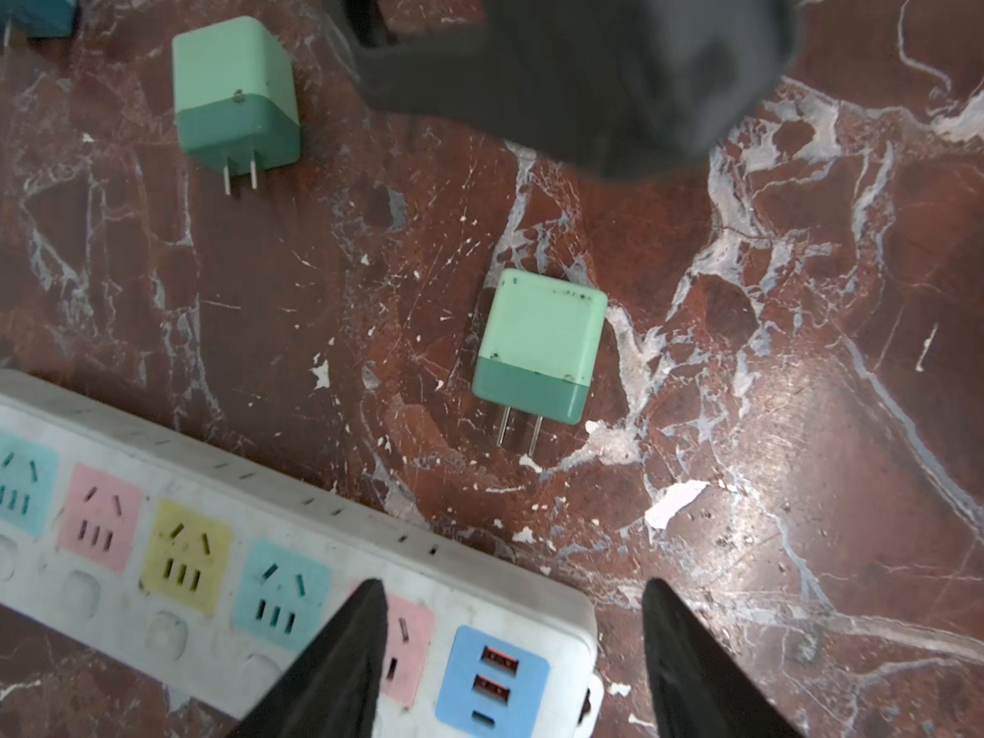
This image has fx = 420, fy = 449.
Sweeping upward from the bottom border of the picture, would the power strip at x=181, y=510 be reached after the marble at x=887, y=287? no
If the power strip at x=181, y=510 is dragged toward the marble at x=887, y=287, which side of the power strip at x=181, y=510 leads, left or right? right
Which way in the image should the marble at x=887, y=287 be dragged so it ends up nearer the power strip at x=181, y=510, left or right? left
